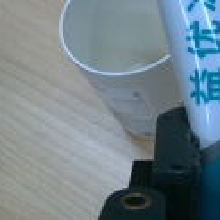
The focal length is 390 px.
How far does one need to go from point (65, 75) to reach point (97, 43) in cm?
8.2

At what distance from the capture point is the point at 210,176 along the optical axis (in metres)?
0.088

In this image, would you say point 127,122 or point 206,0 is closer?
point 206,0

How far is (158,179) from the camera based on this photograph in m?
0.075

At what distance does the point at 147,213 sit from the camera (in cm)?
6.7

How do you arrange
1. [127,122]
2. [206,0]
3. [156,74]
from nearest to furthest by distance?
[206,0], [156,74], [127,122]

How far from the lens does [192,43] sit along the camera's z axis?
0.087 m

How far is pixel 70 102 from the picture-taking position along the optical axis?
320 mm

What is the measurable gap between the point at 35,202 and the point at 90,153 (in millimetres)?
52

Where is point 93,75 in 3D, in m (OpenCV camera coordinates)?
(-0.007, -0.017, 0.206)

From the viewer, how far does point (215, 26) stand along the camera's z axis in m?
0.085

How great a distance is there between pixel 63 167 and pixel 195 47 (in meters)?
0.222

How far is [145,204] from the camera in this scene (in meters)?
0.070

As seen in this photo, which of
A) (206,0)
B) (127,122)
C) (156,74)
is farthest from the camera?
(127,122)

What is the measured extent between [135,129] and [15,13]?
18.1 cm

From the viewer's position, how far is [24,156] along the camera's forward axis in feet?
1.022

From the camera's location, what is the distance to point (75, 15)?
23.2cm

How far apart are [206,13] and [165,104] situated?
143 millimetres

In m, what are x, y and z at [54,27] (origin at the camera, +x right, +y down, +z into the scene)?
(-0.046, -0.072, 0.355)

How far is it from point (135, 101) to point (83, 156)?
91 mm

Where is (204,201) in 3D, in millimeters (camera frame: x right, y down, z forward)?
(22, 21, 89)
